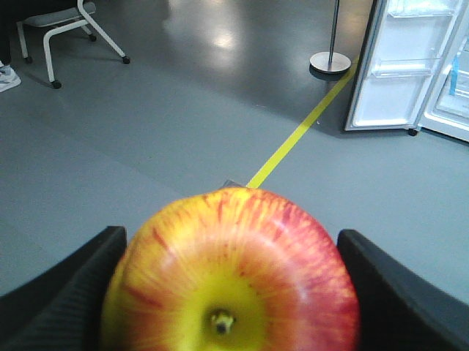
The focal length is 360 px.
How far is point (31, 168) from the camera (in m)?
1.846
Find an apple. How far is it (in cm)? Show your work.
Position in the image: (242, 256)
Opposite edges: (116, 268), (345, 268)
Apparent span = 345 - 116 = 229 px
Actual span: about 6.1 cm
Depth = focal length * actual span / apparent span = 360 * 6.1 / 229 = 9.6 cm
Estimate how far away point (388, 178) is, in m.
1.718
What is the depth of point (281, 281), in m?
0.088
